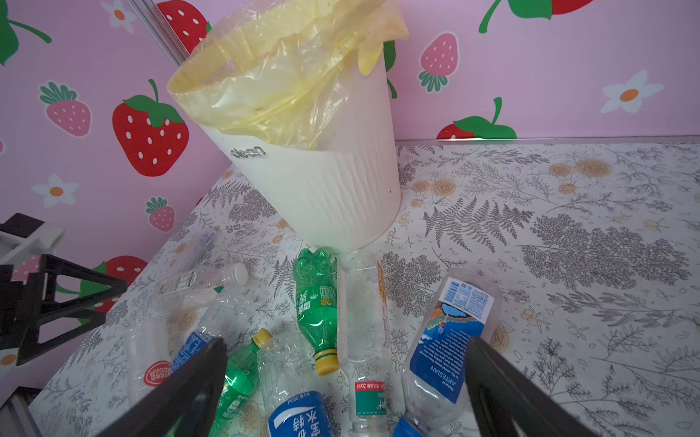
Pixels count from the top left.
1. Please report the offset of the white-capped bottle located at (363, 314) from the fingertips as a signed x, y, z triple in cm along the camera axes x right, y up, z backward.
(2.2, -6.4, -20.1)
